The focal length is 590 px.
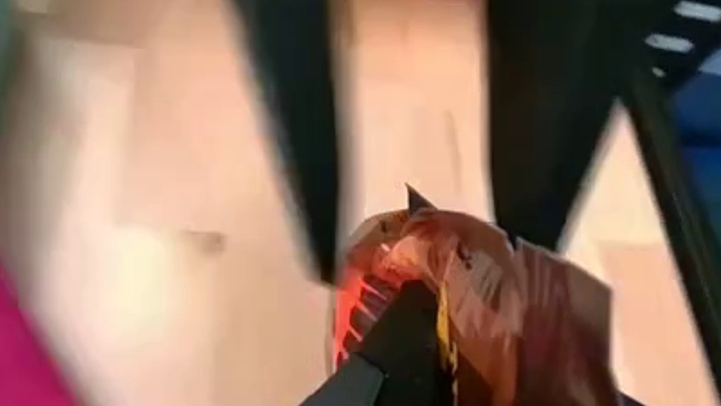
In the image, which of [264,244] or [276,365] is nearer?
[276,365]

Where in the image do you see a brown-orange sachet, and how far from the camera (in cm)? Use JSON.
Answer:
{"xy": [498, 347], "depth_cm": 7.5}

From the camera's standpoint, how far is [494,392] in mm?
70

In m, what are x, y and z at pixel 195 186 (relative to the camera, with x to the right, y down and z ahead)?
(-0.075, -0.007, 0.266)

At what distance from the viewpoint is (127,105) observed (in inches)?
10.95

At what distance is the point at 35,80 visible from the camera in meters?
0.274

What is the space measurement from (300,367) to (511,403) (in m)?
0.181

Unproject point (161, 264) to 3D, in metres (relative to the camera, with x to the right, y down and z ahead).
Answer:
(-0.083, 0.026, 0.245)

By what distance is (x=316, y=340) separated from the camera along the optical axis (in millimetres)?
244

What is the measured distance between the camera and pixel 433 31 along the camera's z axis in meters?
0.351

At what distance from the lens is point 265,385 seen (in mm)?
230

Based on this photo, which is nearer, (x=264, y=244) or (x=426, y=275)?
(x=426, y=275)

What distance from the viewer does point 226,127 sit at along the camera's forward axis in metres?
0.285

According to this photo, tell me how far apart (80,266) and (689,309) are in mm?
292

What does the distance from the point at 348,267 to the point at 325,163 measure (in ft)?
0.196

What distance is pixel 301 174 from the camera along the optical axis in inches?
2.89

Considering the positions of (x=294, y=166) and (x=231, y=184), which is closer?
(x=294, y=166)

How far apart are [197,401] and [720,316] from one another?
0.846ft
